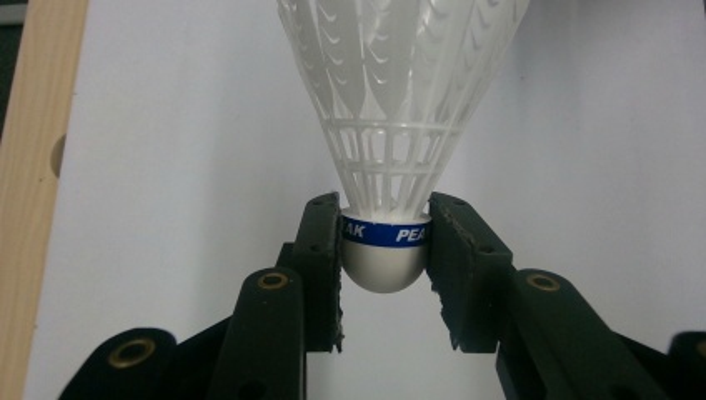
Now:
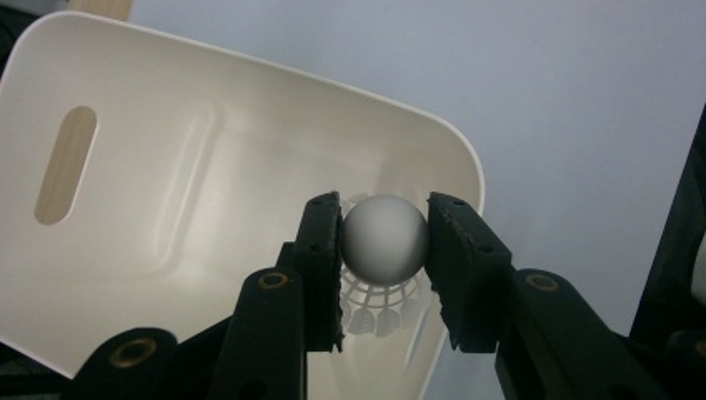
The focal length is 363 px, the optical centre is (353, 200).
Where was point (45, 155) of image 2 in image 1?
out of view
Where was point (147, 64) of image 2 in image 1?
out of view
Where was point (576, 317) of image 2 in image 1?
on the gripper
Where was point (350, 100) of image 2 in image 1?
out of view
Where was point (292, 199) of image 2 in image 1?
out of view
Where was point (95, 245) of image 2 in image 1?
out of view
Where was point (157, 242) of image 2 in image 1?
out of view
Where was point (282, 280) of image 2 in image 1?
on the gripper
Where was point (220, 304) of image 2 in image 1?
out of view
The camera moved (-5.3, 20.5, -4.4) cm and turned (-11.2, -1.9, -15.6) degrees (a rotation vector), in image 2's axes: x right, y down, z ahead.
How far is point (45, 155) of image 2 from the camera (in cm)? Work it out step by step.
Match in image 1: out of view, so can't triangulate
Estimated depth ≈ 22.7 cm
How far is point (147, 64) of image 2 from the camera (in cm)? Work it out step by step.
Match in image 1: out of view, so can't triangulate
Estimated depth ≈ 24.3 cm
